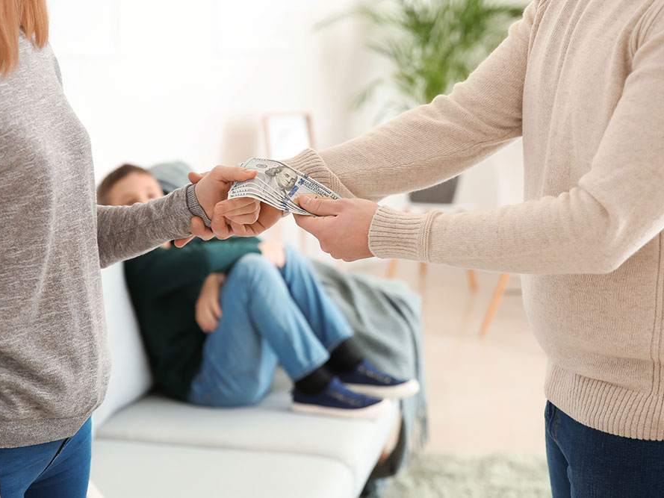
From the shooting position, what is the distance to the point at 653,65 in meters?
0.76

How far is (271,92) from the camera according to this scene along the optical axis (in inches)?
147

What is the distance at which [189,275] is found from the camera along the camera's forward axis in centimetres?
213

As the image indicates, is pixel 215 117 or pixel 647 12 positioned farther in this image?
pixel 215 117

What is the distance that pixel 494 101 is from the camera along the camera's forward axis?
1120mm

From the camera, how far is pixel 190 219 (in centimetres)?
116

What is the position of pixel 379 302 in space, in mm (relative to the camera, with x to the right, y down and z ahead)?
(164, 185, 2488)

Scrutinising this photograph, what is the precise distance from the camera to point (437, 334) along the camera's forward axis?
3764 mm

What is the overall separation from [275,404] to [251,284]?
362 mm

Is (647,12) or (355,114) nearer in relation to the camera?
(647,12)

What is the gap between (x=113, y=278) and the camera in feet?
6.42

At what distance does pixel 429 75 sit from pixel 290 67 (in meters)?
0.92

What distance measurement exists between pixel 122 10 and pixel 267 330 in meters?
1.27

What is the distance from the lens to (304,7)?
3.97 m

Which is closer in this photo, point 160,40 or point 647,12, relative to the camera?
point 647,12

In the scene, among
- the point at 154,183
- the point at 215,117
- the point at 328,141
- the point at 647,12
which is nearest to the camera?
the point at 647,12

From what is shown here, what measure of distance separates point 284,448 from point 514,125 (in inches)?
41.6

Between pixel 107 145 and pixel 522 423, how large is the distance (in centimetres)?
187

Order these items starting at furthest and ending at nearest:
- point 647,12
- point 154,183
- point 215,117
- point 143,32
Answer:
1. point 215,117
2. point 143,32
3. point 154,183
4. point 647,12

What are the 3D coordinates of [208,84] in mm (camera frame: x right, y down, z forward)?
(-545, -723, 3157)

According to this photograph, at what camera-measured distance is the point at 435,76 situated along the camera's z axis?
14.1 feet

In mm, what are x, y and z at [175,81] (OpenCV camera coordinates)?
(-635, -680, 2907)

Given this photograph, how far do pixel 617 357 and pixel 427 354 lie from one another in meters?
2.61
